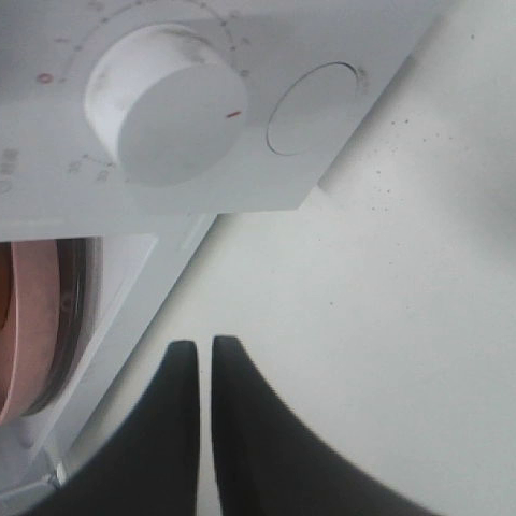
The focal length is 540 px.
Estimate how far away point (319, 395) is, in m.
0.23
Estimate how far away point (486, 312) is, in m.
0.17
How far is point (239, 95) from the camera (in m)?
0.13
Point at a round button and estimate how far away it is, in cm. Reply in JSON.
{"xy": [163, 102], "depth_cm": 11.7}
